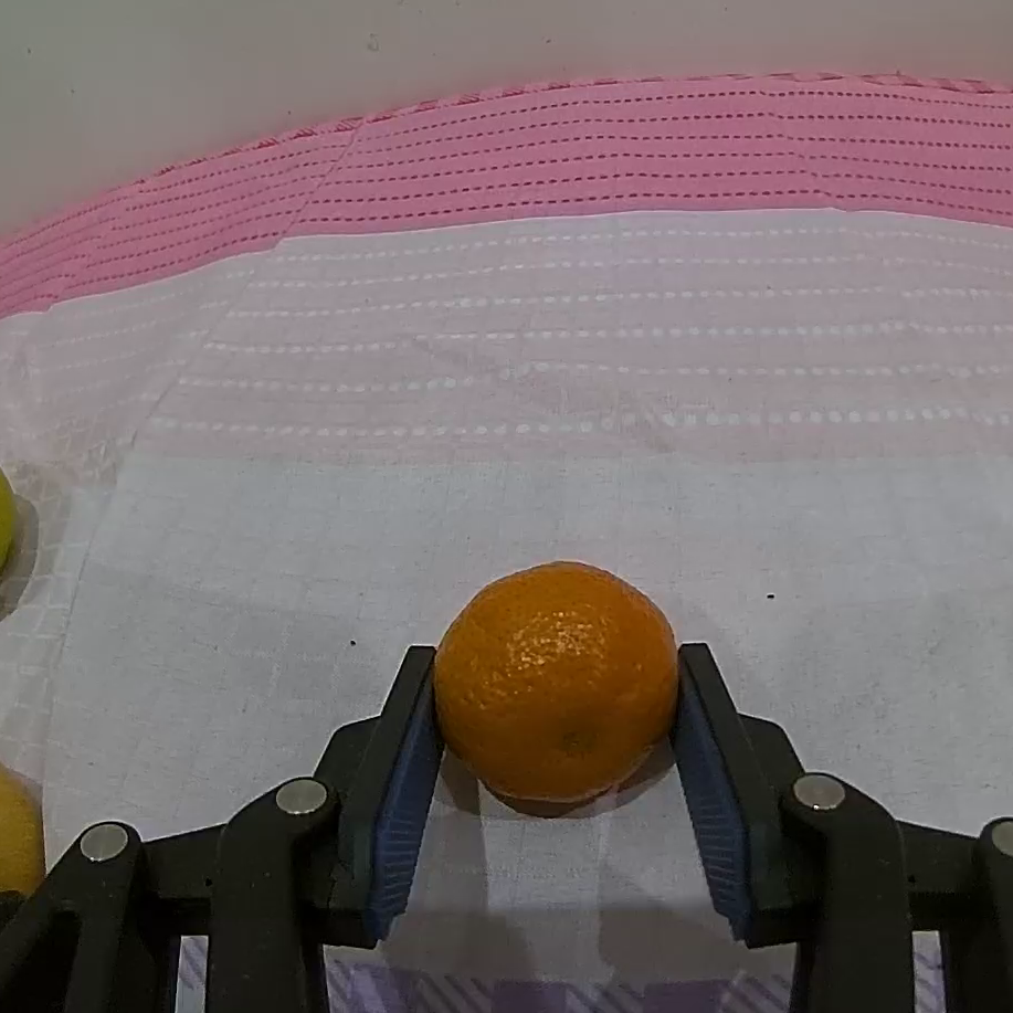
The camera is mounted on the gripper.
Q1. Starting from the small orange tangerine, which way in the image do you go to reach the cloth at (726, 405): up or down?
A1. up

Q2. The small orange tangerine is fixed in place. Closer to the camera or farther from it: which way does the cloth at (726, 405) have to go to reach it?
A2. closer

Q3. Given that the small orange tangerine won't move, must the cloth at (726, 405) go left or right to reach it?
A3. left

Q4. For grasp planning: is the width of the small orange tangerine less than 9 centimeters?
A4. Yes

